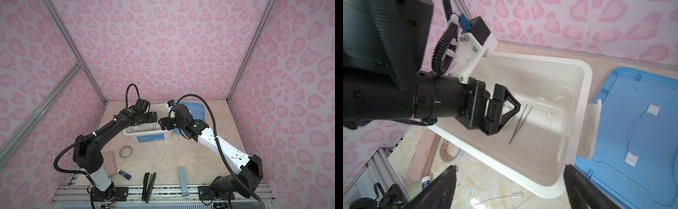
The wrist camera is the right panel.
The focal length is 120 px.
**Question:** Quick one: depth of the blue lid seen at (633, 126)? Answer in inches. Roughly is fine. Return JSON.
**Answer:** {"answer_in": 12}

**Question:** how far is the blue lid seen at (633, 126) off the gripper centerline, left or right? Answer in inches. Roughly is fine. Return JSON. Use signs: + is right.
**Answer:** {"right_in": 12}

